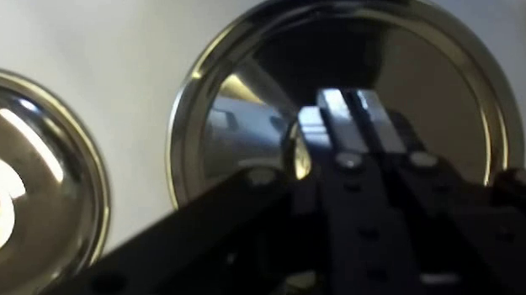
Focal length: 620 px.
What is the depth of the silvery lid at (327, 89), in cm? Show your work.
Physical span ~ 10.1 cm
Endpoints: (174, 101), (506, 76)
Span in pixels = sqrt((506 - 174)**2 + (101 - 76)**2) = 333 px
Depth = focal length * physical span / span in pixels = 620 * 10.1 / 333 = 18.8 cm
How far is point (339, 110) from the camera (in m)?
0.157
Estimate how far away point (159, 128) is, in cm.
21.0
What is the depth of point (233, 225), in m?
0.107
